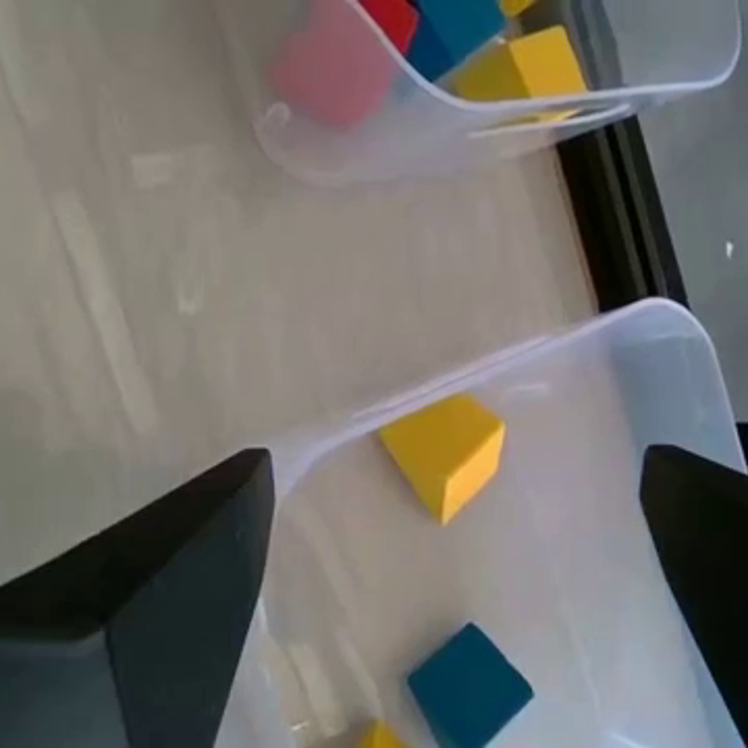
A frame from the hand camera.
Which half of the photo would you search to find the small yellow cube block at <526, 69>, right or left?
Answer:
right
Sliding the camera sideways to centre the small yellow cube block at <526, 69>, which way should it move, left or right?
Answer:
right
